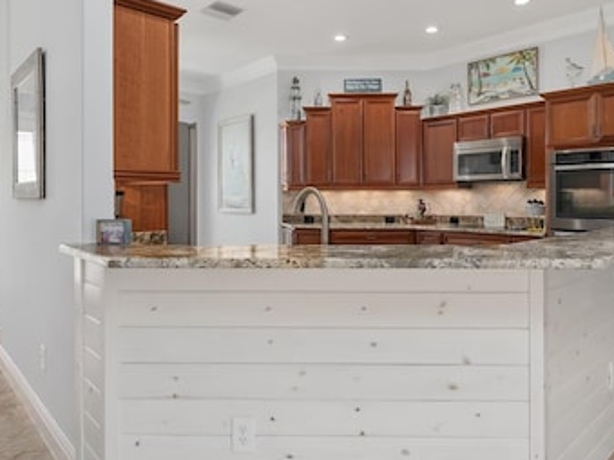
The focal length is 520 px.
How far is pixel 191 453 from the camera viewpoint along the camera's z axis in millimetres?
1842

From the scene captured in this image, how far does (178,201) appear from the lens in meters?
7.87

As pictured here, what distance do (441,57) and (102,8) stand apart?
15.3 feet

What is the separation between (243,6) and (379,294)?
3.65 m

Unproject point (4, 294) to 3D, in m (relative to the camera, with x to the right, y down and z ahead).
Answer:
(-1.97, 0.41, 3.56)

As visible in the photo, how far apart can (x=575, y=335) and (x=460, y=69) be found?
4501 millimetres

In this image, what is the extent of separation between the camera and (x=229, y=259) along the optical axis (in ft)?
5.05

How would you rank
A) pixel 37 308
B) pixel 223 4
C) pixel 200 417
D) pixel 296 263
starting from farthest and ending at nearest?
pixel 223 4 → pixel 37 308 → pixel 200 417 → pixel 296 263

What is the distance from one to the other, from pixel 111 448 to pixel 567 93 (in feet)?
13.8

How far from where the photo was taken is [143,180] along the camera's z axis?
94.9 inches

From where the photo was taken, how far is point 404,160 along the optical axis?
591cm

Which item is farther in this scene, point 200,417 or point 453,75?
point 453,75

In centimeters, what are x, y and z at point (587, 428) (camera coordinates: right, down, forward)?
(116, 81, 213)

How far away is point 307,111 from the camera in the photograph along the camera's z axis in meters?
6.05

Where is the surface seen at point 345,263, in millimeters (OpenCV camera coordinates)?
(114, 93, 1506)

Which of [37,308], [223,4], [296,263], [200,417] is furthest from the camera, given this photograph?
[223,4]

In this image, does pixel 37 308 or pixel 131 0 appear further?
pixel 37 308

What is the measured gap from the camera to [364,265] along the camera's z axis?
1490mm

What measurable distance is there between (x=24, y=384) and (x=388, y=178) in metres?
4.08

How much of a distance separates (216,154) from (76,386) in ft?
17.9

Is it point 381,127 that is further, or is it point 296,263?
point 381,127

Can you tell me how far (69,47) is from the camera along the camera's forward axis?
2.23 m

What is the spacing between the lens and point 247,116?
6.73m
